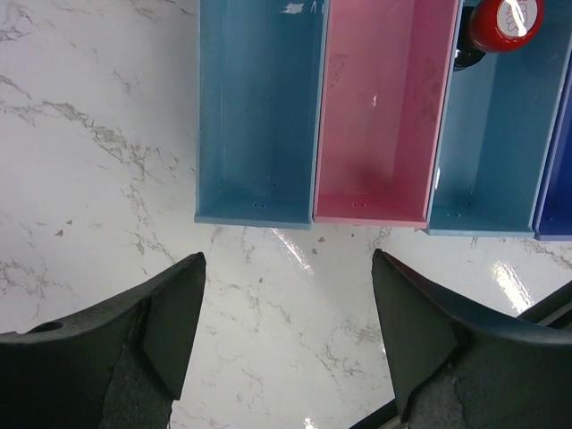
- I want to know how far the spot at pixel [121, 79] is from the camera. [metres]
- 0.27 m.
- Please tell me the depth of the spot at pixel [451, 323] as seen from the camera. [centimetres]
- 8 cm.
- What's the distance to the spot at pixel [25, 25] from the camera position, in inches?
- 10 in.
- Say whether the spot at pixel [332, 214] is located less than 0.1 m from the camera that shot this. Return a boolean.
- False
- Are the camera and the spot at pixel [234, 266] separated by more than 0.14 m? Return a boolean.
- True
